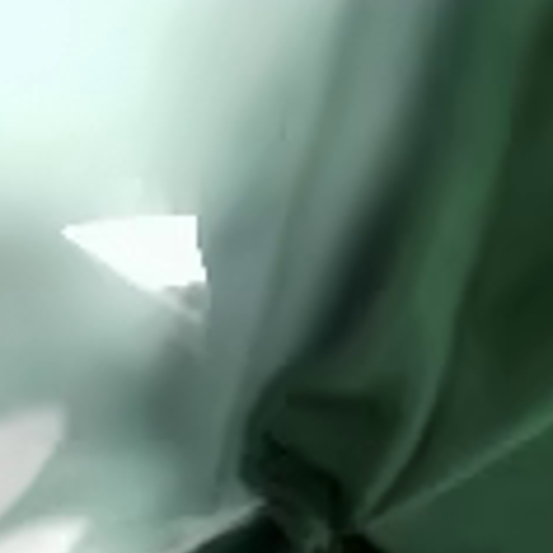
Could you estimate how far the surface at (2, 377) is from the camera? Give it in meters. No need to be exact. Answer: 0.12
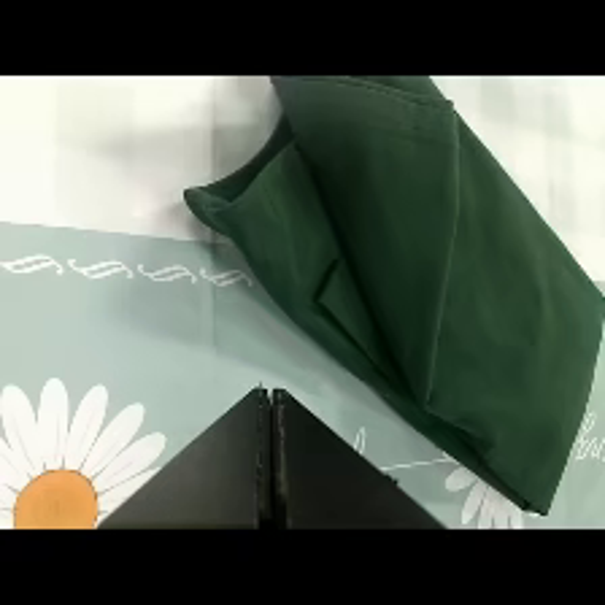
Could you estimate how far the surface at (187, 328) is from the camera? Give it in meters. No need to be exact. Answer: 0.34
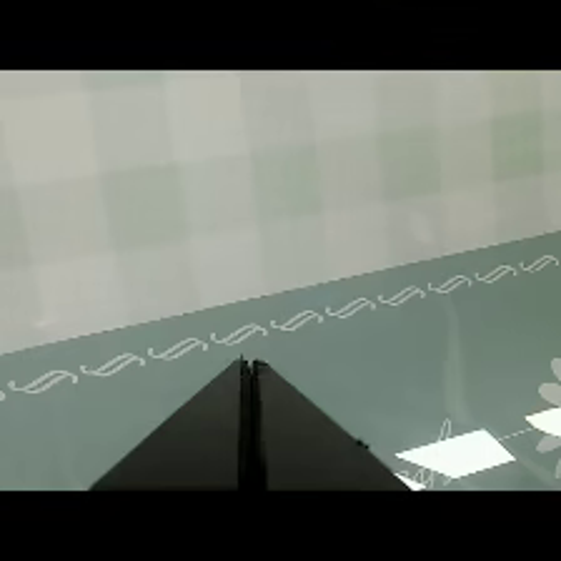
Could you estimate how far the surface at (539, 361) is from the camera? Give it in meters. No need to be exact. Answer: 0.41
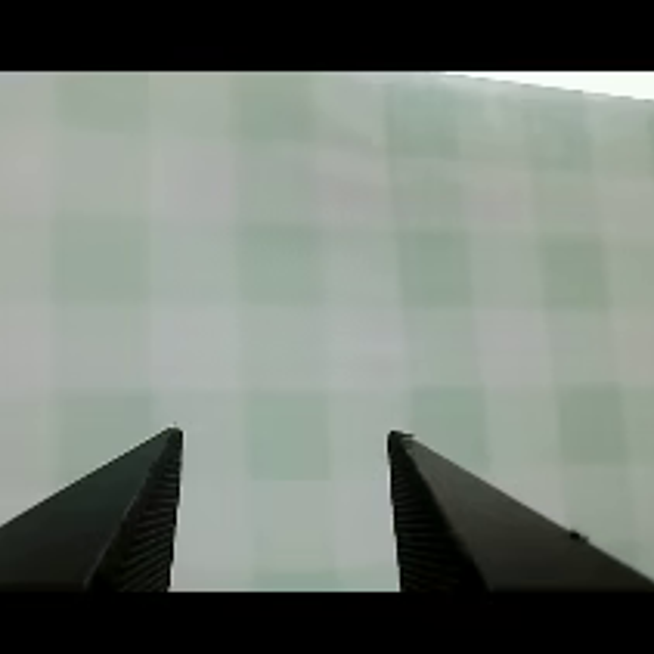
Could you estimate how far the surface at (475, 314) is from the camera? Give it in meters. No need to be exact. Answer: 0.37
